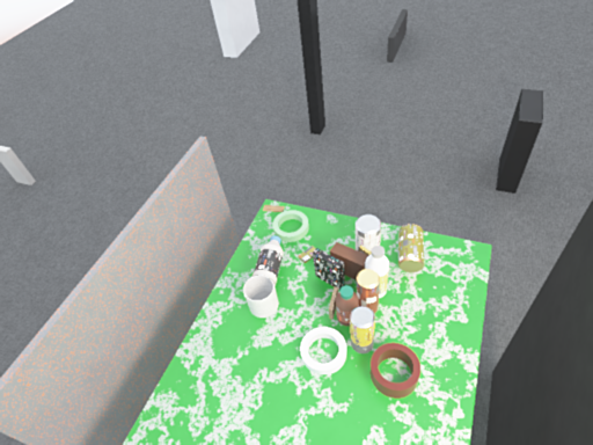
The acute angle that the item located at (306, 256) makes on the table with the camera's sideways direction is 40°.
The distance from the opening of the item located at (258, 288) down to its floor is 0.074 metres.
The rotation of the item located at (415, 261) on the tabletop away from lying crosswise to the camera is 80°.
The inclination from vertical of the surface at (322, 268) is 0°.
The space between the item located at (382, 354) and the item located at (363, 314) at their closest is 0.020 metres.
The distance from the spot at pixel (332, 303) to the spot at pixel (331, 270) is 0.082 metres.
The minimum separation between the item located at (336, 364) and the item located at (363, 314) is 0.014 metres.
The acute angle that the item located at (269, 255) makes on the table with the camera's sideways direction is 79°.
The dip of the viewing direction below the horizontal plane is 48°.
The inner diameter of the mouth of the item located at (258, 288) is 0.074 metres.
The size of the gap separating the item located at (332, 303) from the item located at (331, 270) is 0.018 metres.
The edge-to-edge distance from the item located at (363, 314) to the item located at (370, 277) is 0.048 metres.
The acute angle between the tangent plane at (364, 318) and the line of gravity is 89°.
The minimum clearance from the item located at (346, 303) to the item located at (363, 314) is 0.027 metres.
